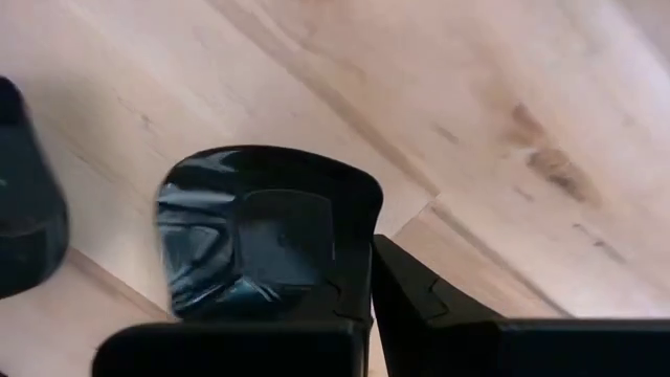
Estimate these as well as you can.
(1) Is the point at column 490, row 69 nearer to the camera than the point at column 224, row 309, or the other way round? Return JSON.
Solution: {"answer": "point at column 490, row 69"}
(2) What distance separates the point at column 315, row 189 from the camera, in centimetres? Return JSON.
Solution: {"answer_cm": 13.6}
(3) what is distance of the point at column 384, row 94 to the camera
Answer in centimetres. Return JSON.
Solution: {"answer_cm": 13.0}
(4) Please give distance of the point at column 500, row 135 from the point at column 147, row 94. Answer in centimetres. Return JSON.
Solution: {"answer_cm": 14.1}
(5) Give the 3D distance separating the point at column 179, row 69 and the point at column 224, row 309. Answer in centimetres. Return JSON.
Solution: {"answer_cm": 10.1}
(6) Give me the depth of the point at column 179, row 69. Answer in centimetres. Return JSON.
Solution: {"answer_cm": 12.9}
